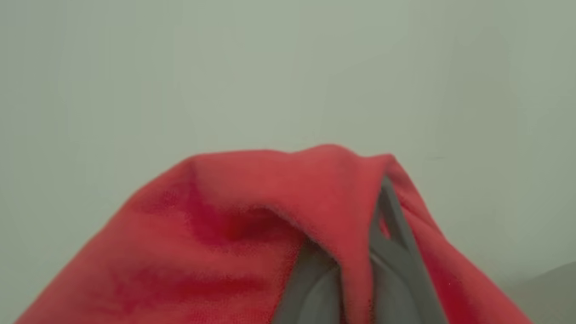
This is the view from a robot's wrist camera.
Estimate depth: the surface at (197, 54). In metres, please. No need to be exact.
0.48 metres

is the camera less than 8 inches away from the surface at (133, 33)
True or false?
false

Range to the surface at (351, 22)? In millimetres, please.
525 millimetres

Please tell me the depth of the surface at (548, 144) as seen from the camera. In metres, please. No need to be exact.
0.71 metres

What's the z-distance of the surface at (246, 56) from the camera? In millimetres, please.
500 millimetres

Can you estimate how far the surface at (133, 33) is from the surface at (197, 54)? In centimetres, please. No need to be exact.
7 centimetres

